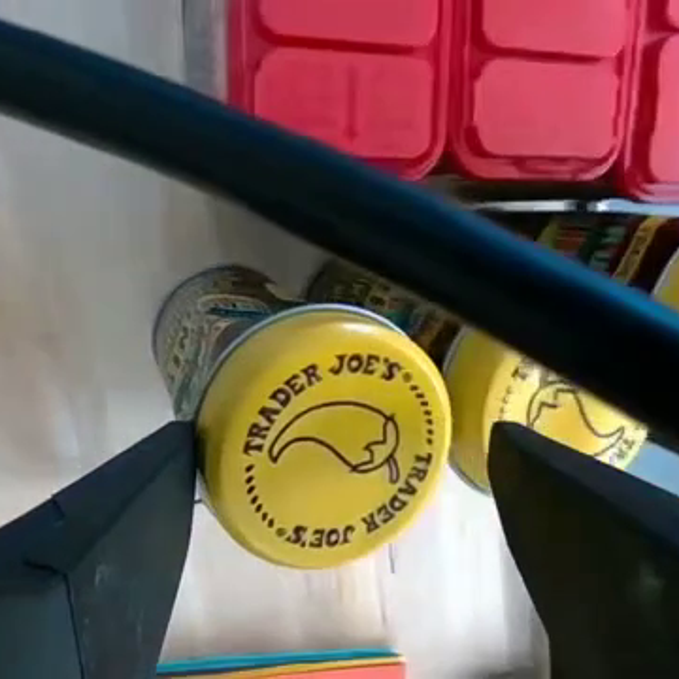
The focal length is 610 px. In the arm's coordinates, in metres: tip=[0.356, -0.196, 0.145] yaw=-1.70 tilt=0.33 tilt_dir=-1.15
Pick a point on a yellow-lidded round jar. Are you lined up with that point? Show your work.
Yellow-lidded round jar: pixel (319, 459)
Where the gripper would land: (346, 447)
Gap right in the image: about -0.005 m
Gap up in the image: about -0.002 m
Image right, in the arm's axes = (cos(yaw), sin(yaw)) = (cos(-1.70), sin(-1.70)) = (-0.129, -0.992)
Image up, in the arm's axes = (-sin(yaw), cos(yaw)) = (0.992, -0.129)
Move = gap right * image right + gap up * image up = -0.005 * (-0.129, -0.992) + (-0.002) * (0.992, -0.129) = (-0.001, 0.005) m
New position = tip + move = (0.356, -0.196) + (-0.001, 0.005) = (0.355, -0.191) m
Distance to move = sqrt((-0.001)^2 + 0.005^2) = 0.005 m
Lined up (within 0.02 m)? 0.005 < 0.02, so yes
